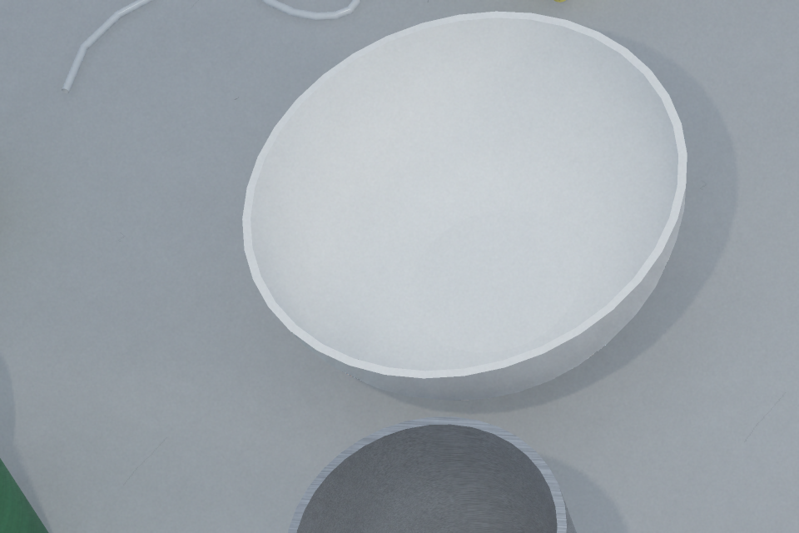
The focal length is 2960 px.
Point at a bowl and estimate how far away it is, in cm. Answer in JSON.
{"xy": [468, 204], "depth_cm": 109.7}
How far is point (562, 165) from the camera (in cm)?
108.8
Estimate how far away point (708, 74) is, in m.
1.11
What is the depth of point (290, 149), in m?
1.07
